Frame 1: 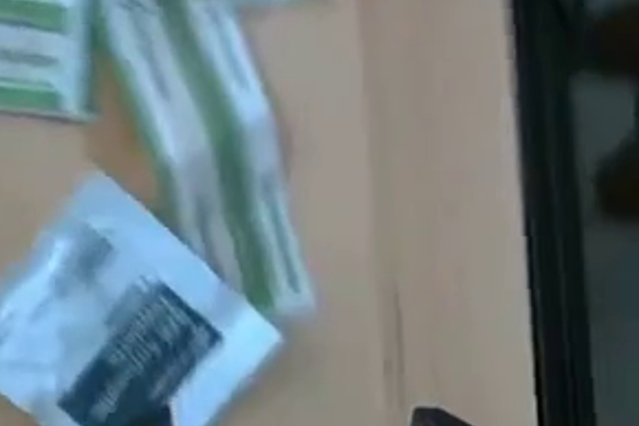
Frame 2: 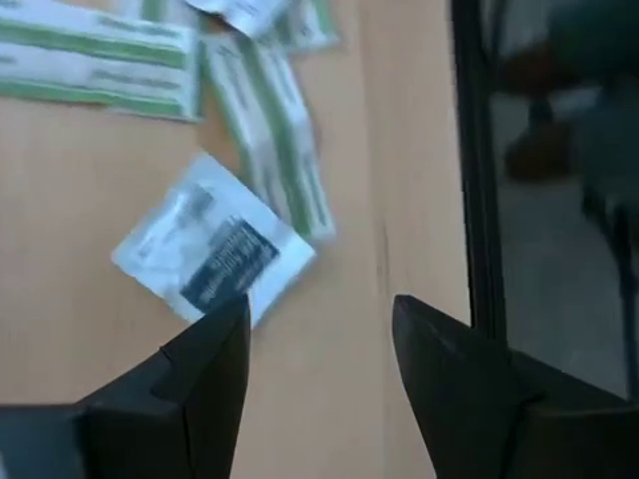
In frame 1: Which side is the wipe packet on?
Left.
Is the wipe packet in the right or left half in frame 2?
Left.
